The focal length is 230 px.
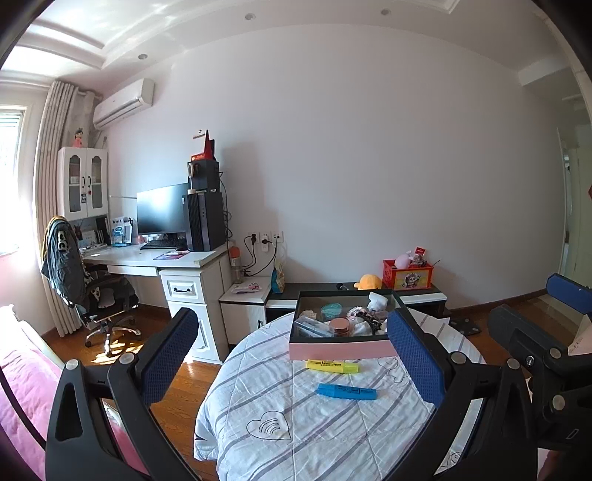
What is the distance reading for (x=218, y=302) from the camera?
1.329m

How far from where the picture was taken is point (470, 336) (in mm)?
1225

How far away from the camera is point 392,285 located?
4.532 feet

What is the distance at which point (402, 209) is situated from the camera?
1486mm

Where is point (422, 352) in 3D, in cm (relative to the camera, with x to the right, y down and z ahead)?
(5.0, 4.2, 6.9)

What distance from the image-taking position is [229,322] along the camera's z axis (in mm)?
1372

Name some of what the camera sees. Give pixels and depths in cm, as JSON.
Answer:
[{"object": "yellow highlighter", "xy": [332, 367], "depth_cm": 38.2}, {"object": "pink box", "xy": [340, 349], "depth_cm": 41.2}, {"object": "white desk", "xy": [156, 265], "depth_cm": 117.5}, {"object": "low dark cabinet", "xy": [422, 296], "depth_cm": 126.2}, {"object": "striped quilt", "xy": [296, 418], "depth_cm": 27.6}, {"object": "blue highlighter", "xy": [347, 392], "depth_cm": 31.4}]

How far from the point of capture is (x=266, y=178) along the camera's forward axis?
1.557 m

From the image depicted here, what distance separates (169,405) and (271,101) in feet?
6.885

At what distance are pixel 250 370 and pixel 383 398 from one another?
0.253 metres

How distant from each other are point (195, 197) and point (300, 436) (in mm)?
1321

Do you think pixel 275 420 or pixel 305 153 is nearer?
pixel 275 420

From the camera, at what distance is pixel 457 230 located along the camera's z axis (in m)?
1.451

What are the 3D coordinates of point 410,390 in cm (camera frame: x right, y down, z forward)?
(20.9, 25.7, 29.6)

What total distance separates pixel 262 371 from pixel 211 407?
12.6 centimetres

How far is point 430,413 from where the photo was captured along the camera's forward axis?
9.12 inches

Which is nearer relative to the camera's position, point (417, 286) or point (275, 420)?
point (275, 420)

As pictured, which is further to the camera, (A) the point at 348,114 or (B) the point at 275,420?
(A) the point at 348,114
